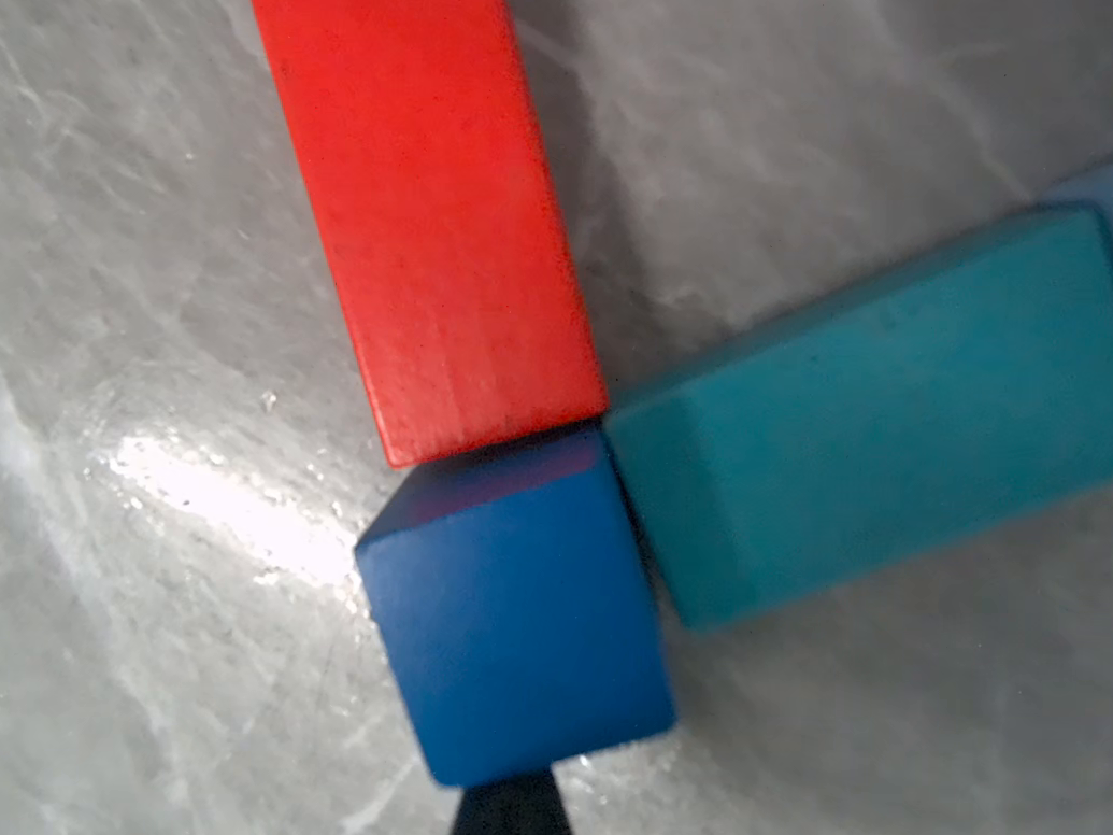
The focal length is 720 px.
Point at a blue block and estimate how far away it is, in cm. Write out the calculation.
Pixel: (496, 552)
Opposite edges: (386, 647), (642, 569)
Size in pixels = sqrt((642 - 386)^2 + (647 - 569)^2) = 268 px
Real size ≈ 2.9 cm
Depth = focal length * real size / size in pixels = 720 * 2.9 / 268 = 7.8 cm
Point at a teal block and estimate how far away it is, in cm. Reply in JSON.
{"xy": [947, 395], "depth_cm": 8.6}
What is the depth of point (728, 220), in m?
0.10
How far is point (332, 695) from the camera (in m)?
0.12
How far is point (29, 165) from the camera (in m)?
0.11
